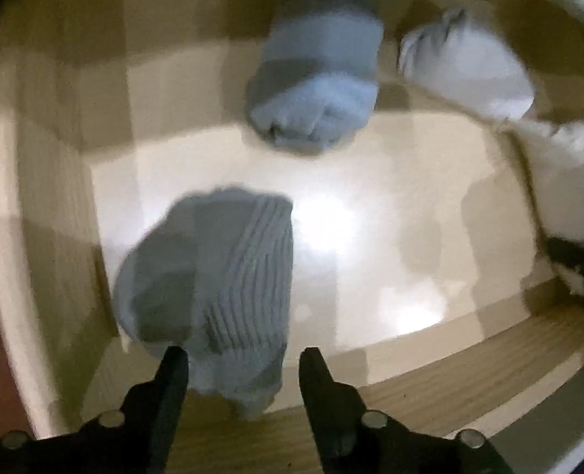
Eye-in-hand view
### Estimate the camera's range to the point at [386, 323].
Roughly 18.7 cm.

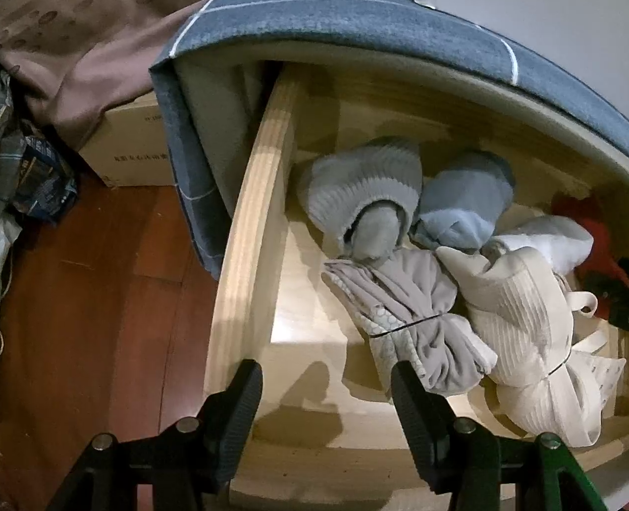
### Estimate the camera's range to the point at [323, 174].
Roughly 18.8 cm.

